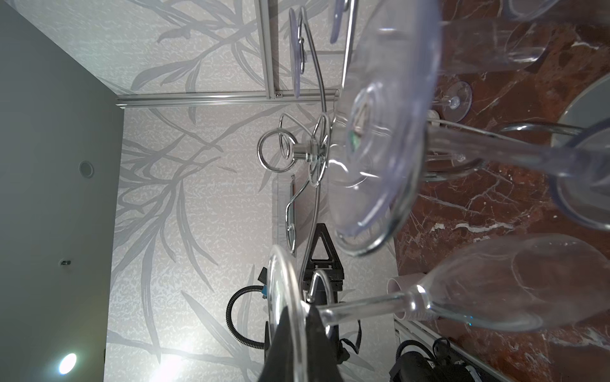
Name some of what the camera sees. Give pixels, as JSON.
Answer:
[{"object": "tilted bowl", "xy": [515, 284]}, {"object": "chrome curl", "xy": [320, 273]}]

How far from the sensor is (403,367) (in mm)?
414

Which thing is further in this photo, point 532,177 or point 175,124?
point 175,124

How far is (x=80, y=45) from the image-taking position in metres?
0.577

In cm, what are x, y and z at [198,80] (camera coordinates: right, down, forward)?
(-34.0, -36.0, 73.8)

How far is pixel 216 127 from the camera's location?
810 mm

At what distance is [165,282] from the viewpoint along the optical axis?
0.712 m

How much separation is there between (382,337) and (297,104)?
839 mm

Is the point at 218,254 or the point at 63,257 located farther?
the point at 63,257

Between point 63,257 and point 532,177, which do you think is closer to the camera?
point 532,177

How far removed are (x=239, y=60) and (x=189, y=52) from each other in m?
0.140

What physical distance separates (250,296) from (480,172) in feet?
2.272

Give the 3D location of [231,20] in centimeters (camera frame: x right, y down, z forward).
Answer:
(-16.6, -40.9, 54.5)

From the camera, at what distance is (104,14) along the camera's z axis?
1.663 feet

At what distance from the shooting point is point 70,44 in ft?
1.877

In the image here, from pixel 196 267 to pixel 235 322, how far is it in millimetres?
215

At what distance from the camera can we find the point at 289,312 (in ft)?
0.280

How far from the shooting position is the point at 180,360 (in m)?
0.678
